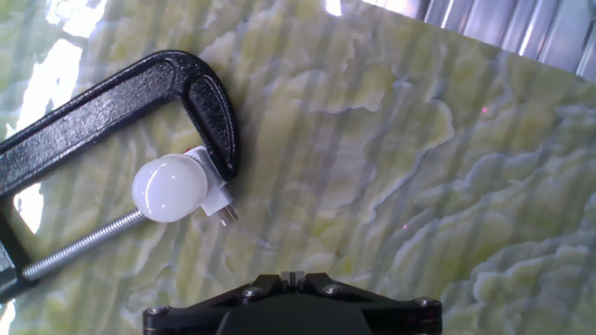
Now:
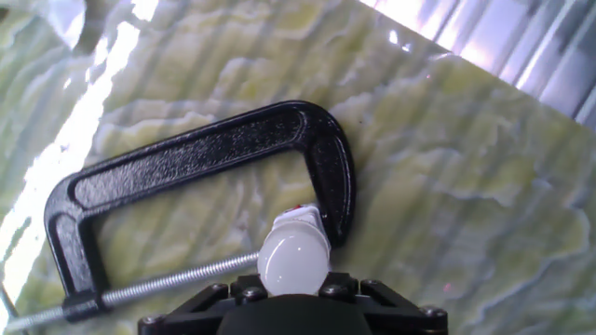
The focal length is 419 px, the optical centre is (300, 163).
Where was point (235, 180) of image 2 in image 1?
[126, 140]
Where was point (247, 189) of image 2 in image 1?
[139, 145]
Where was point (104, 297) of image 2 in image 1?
[25, 272]
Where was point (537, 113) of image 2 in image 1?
[385, 20]
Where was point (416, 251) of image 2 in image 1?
[306, 169]
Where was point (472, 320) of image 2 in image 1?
[366, 219]
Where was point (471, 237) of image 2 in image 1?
[351, 146]
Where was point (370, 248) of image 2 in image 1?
[264, 176]
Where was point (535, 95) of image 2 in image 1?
[381, 4]
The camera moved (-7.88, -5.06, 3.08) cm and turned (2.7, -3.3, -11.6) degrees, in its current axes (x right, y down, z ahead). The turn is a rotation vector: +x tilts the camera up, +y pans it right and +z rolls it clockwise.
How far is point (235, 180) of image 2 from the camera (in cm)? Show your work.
In image 1: (126, 140)
Lens distortion: small
With the camera's turn undone = (126, 140) rotated by (-2.7, 3.3, 11.6) degrees = (160, 129)
Disparity in x = 160 - 235 = -75 px
Pixels from centre = 160 - 300 = -140 px
Depth = (focal length * move right - pixels from centre * move ahead) / disparity = (419 * (-7.88) - (-140) * 3.08) / (-75) = (-3301.72 - (-431.2)) / (-75) = -2870.52 / (-75) = 38.3 cm
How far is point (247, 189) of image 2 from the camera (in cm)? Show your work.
In image 1: (139, 145)
Lens distortion: small
With the camera's turn undone = (139, 145) rotated by (-2.7, 3.3, 11.6) degrees = (171, 136)
Disparity in x = 171 - 247 = -76 px
Pixels from centre = 171 - 300 = -129 px
Depth = (focal length * move right - pixels from centre * move ahead) / disparity = (419 * (-7.88) - (-129) * 3.08) / (-76) = (-3301.72 - (-397.32)) / (-76) = -2904.4 / (-76) = 38.2 cm
